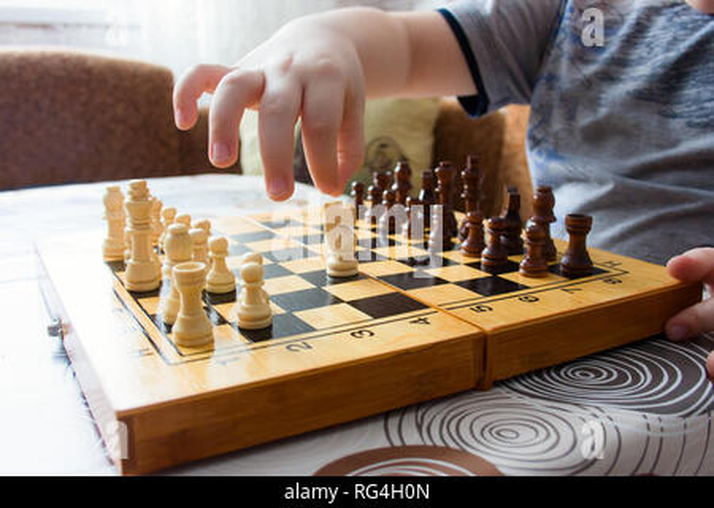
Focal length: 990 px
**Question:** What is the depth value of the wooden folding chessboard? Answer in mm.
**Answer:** 467 mm, roughly.

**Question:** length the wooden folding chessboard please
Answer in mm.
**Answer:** around 300 mm

